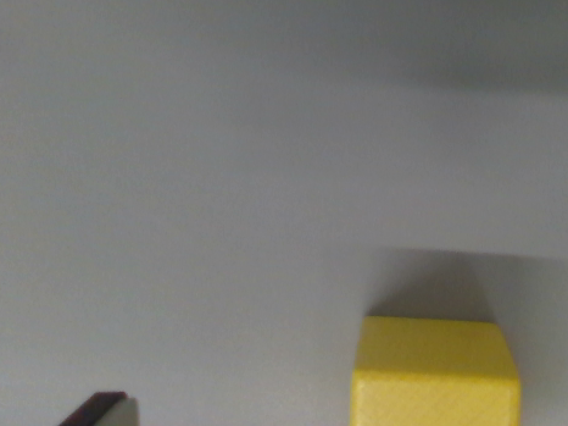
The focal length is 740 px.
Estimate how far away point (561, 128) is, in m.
0.23
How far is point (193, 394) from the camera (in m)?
0.24
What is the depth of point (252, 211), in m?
0.23
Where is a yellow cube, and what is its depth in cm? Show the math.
Position in the image: (423, 371)
Opposite edges: (354, 371), (516, 371)
Size in the image = 516 - 354 = 162 px
Physical size ≈ 4.3 cm
Distance = focal length × physical size / size in the image = 740 × 4.3 / 162 = 19.6 cm
